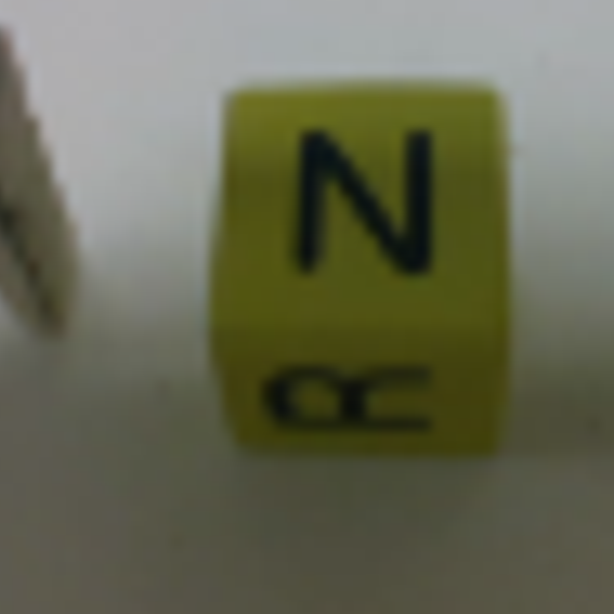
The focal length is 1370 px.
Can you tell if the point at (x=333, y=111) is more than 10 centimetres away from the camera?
Yes

